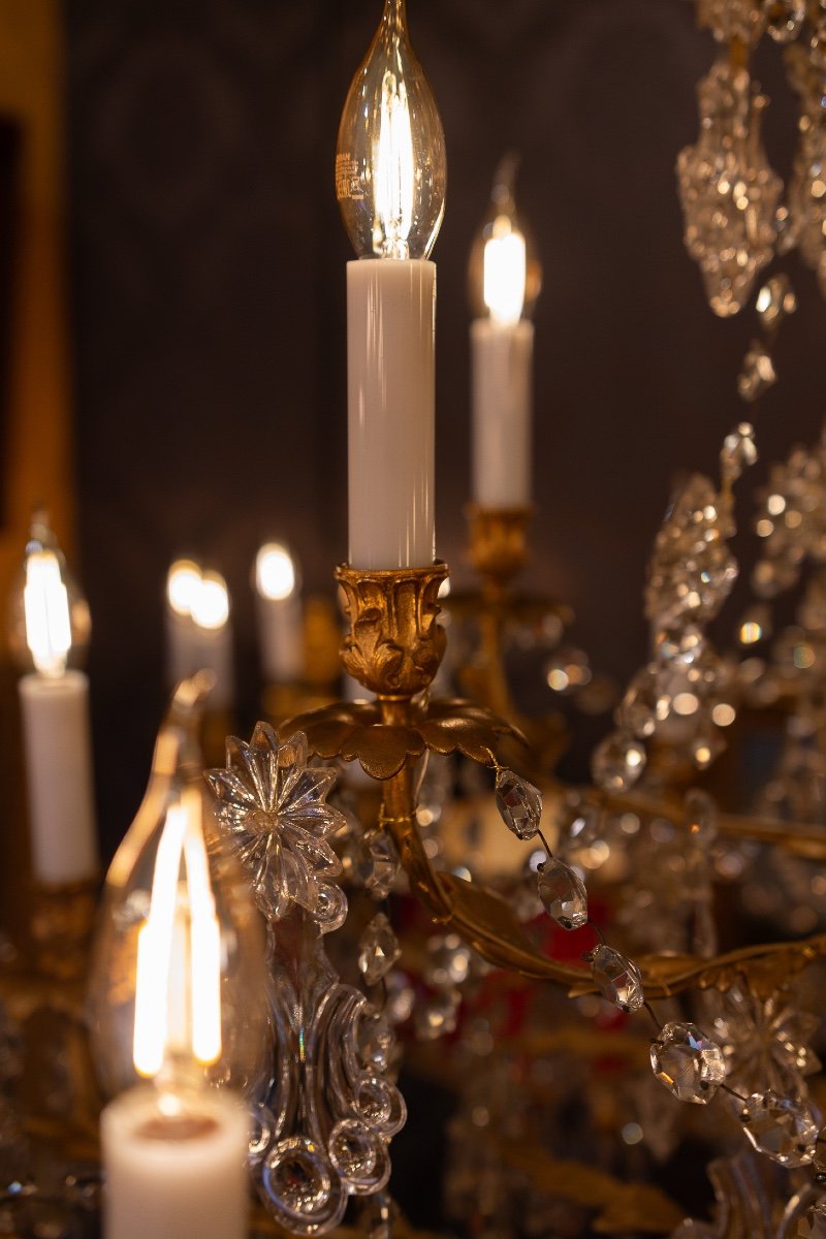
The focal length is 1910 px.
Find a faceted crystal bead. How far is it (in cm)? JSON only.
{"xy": [688, 1061], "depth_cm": 45.7}
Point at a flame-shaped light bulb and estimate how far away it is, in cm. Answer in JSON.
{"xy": [176, 935], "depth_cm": 38.9}
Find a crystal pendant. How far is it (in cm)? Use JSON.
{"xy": [730, 186], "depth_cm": 58.6}
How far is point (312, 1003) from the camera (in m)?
0.471
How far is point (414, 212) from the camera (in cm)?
47.1
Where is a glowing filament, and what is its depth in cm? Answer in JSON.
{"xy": [180, 952], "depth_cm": 38.5}
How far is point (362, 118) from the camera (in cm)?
46.6
